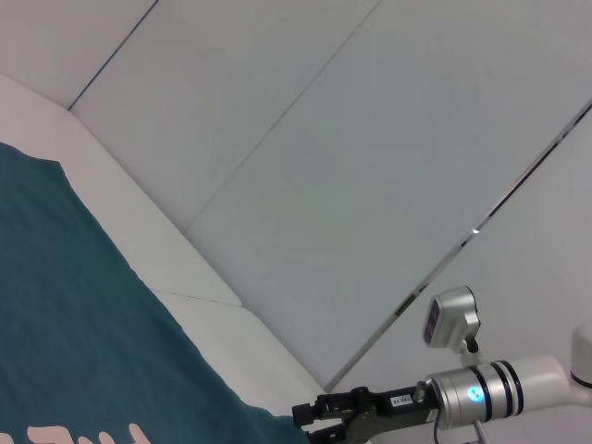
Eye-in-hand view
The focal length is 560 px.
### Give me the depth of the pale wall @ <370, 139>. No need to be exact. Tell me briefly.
Estimated at 91 cm.

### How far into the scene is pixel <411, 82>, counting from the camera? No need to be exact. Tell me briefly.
Roughly 90 cm.

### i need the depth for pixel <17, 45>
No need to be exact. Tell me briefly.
98 cm, roughly.

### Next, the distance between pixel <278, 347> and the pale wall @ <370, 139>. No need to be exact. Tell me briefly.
It's about 36 cm.

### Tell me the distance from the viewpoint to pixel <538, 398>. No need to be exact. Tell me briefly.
Looks like 55 cm.

